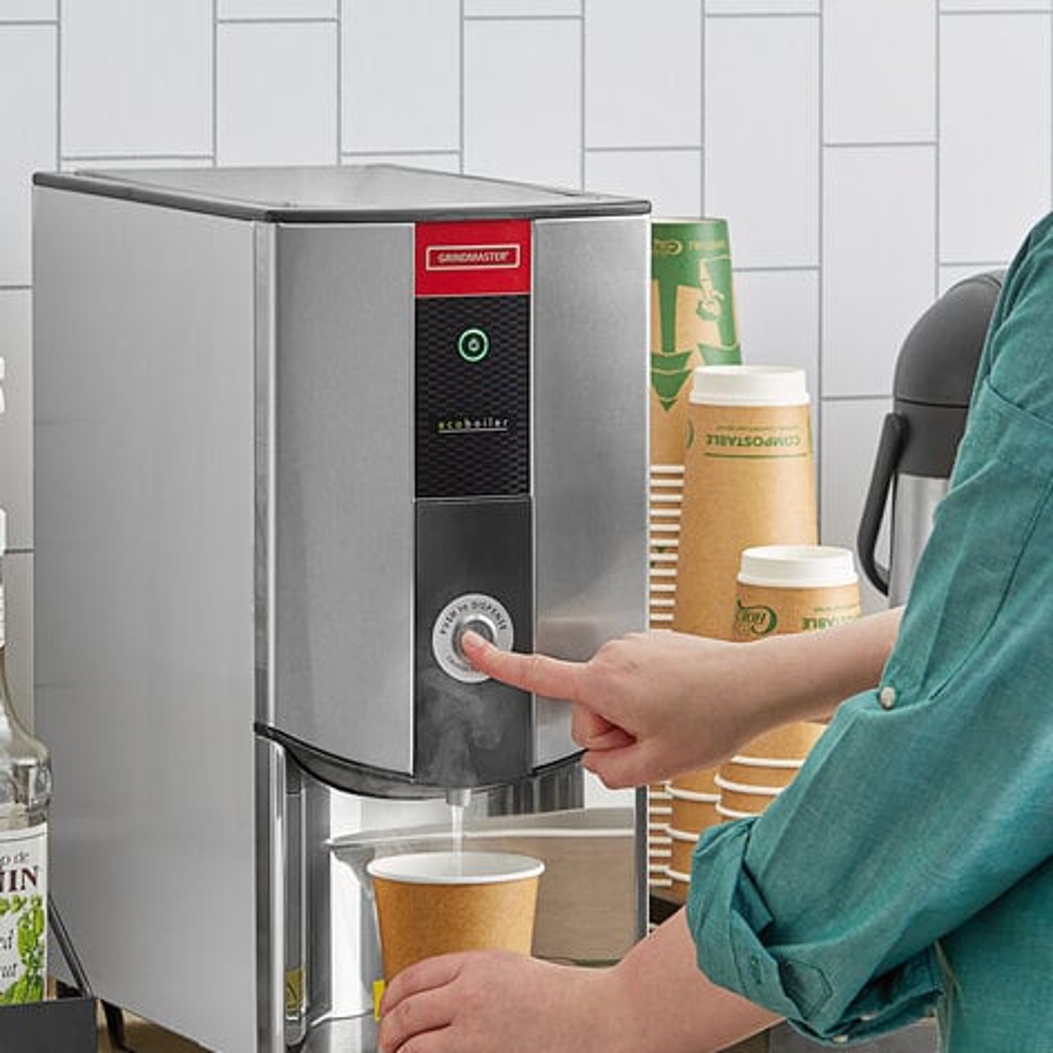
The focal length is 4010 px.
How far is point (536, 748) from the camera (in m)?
2.01
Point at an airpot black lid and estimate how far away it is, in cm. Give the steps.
Position in the image: (947, 344)
Opposite edges: (915, 402), (989, 271)
Span in pixels = sqrt((989 - 915)^2 + (402 - 271)^2) = 150 px
True span: about 8.7 cm
Depth = focal length * true span / span in pixels = 4010 * 8.7 / 150 = 232.6 cm
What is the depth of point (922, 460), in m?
2.36
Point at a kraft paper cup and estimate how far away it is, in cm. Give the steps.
Position in the image: (741, 485)
Opposite edges: (703, 634), (768, 366)
Span in pixels = sqrt((768 - 703)^2 + (634 - 366)^2) = 276 px
True span: about 15.8 cm
Depth = focal length * true span / span in pixels = 4010 * 15.8 / 276 = 229.6 cm
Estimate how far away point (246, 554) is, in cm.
197.0
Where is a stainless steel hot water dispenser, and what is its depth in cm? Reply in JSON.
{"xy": [315, 563], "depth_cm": 196.1}
